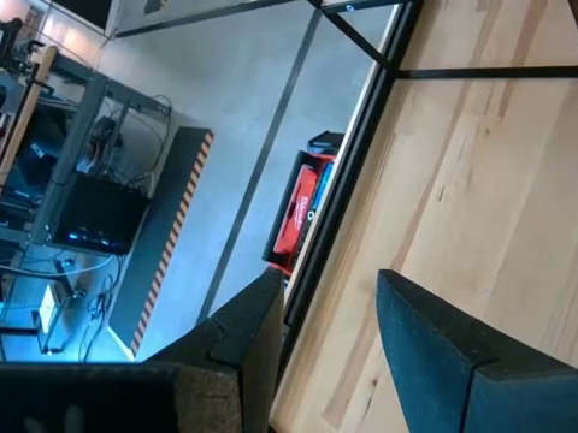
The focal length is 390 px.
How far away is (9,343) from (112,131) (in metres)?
2.254

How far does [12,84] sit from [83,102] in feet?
1.330

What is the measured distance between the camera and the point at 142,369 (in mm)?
36

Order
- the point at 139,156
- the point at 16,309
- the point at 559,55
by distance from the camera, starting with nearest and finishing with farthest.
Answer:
1. the point at 559,55
2. the point at 139,156
3. the point at 16,309

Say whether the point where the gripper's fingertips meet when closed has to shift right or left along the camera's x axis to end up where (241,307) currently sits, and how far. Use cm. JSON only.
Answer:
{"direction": "left", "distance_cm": 2.3}

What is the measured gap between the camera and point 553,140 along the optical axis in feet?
1.080

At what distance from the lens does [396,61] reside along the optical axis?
46.2 centimetres

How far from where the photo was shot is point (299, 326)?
1.528 ft

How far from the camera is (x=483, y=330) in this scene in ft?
0.227

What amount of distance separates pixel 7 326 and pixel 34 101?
227.5 cm

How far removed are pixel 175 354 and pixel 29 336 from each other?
4.151 m

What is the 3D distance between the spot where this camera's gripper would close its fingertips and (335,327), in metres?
0.343

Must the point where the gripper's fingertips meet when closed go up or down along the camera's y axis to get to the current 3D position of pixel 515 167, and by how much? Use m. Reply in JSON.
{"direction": "up", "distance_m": 0.064}

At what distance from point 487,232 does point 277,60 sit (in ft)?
6.831

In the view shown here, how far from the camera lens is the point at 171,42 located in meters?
3.343

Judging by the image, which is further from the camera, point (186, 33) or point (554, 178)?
point (186, 33)

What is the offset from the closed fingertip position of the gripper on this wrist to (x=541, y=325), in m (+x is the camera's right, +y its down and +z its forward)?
(0.187, 0.066, 0.191)

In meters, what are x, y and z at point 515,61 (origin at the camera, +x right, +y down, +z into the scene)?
(0.221, -0.150, 0.370)

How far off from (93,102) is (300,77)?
63.67 inches

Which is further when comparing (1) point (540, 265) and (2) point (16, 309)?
(2) point (16, 309)

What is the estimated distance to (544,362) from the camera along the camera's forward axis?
0.058 meters

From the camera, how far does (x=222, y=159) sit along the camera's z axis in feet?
7.653

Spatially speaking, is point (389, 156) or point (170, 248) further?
point (170, 248)

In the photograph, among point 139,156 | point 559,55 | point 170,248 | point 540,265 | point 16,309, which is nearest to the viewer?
point 540,265

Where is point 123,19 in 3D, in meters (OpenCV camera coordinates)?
(-1.907, -2.271, 4.531)

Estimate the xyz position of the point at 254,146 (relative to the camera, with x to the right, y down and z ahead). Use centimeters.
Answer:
(-18.6, -38.4, 214.1)

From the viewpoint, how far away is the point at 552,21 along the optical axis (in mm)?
356
